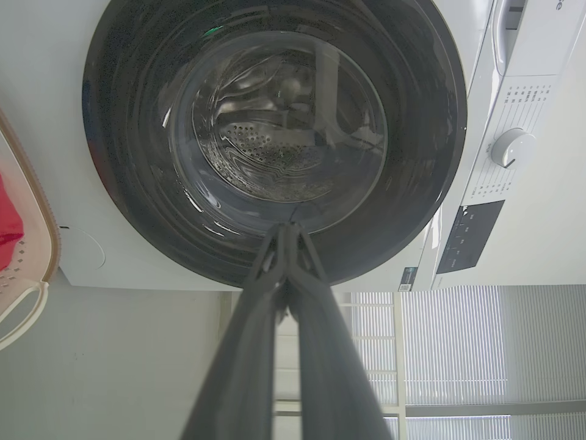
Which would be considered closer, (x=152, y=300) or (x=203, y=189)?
(x=203, y=189)

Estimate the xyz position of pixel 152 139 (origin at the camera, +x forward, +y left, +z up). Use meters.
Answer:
(0.407, 0.192, 0.111)

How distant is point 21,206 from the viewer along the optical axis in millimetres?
413

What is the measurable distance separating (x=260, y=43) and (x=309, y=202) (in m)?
0.246

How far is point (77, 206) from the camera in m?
0.503

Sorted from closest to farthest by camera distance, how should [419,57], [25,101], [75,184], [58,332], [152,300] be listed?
[419,57]
[25,101]
[75,184]
[58,332]
[152,300]

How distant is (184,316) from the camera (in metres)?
1.298

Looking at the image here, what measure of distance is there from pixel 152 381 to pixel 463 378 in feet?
5.974

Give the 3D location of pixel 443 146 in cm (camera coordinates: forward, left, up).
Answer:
(37.9, -19.5, 9.6)

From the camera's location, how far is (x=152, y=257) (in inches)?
22.25

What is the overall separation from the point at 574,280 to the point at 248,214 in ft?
2.506

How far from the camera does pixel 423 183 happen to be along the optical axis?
0.411 m

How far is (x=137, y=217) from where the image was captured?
0.452 m

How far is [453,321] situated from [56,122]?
2165 millimetres

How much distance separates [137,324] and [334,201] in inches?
31.34

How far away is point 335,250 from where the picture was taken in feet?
1.639

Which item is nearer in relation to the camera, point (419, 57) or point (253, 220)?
point (419, 57)

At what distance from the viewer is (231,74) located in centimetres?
40.3

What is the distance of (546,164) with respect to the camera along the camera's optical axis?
0.470 metres

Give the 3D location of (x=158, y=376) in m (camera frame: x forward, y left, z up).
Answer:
(1.068, 0.476, -0.552)

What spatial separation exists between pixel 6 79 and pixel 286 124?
383 millimetres

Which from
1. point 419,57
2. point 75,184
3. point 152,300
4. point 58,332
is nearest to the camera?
point 419,57

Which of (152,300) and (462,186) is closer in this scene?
(462,186)
